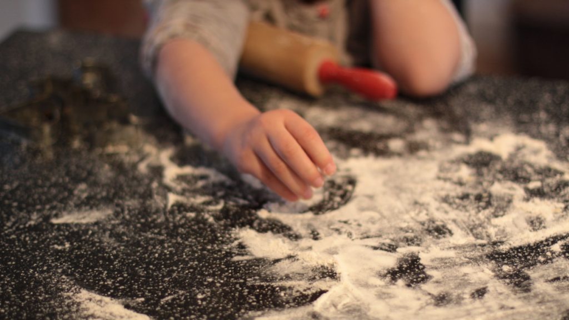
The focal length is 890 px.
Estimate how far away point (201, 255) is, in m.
0.776
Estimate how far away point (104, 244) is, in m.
0.791
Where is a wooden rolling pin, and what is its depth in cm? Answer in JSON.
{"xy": [307, 64], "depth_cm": 103.9}
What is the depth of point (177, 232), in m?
0.804
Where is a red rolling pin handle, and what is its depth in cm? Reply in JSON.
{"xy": [359, 81], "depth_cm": 100.3}
